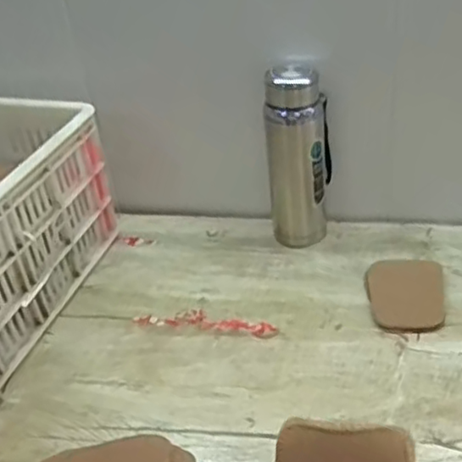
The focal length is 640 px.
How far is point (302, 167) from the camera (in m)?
0.797
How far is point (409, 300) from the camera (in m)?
0.764
